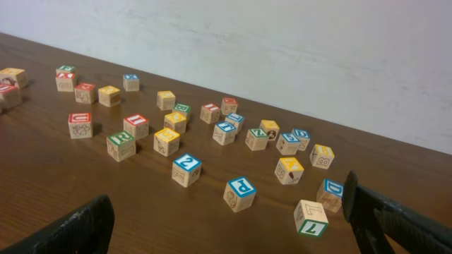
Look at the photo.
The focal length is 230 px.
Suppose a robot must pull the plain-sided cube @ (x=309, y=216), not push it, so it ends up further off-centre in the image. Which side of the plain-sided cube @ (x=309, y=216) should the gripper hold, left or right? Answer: right
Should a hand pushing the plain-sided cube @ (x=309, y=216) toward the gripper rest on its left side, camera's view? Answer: no
